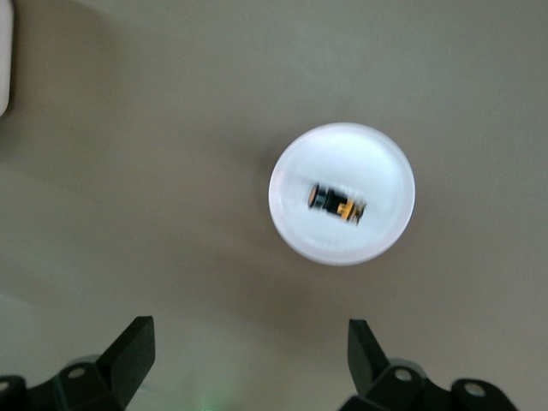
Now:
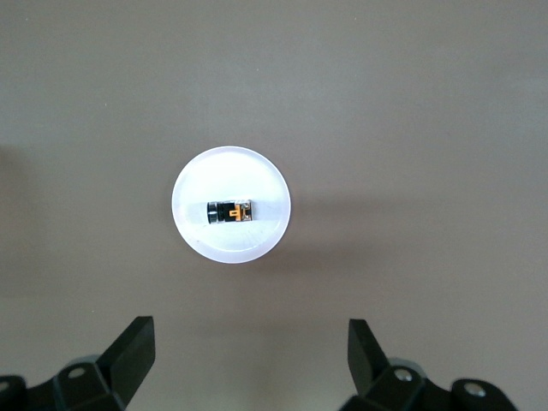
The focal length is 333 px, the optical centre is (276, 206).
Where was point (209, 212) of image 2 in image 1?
[316, 196]
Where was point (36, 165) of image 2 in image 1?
[135, 55]
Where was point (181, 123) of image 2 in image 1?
[326, 77]
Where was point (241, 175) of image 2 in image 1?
[365, 166]
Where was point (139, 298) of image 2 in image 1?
[190, 245]
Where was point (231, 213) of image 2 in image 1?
[340, 206]
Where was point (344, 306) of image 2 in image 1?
[400, 344]
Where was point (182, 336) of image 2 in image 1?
[219, 300]
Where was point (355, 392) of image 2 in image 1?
on the gripper
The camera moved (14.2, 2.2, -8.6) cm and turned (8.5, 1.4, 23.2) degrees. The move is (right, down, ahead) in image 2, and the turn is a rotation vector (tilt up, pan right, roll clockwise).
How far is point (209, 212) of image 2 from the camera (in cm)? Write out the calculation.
Match in image 1: (316, 196)
Lens distortion: small
Corrected for the turn = (316, 196) rotated by (-8.5, -1.4, -23.2) degrees = (311, 231)
Shift in x = 311 - 209 = 102 px
Pixels from centre = 311 - 276 = 35 px
Depth = (focal length × move right - pixels from centre × move ahead) / shift = (333 × 14.2 - 35 × (-8.6)) / 102 = (4728.6 - (-301)) / 102 = 5029.6 / 102 = 49.3 cm
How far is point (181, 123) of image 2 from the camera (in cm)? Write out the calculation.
Match in image 1: (326, 77)
Lens distortion: small
Corrected for the turn = (326, 77) rotated by (-8.5, -1.4, -23.2) degrees = (273, 123)
Shift in x = 273 - 181 = 92 px
Pixels from centre = 273 - 276 = -3 px
Depth = (focal length × move right - pixels from centre × move ahead) / shift = (333 × 14.2 - (-3) × (-8.6)) / 92 = (4728.6 - 25.8) / 92 = 4702.8 / 92 = 51.1 cm
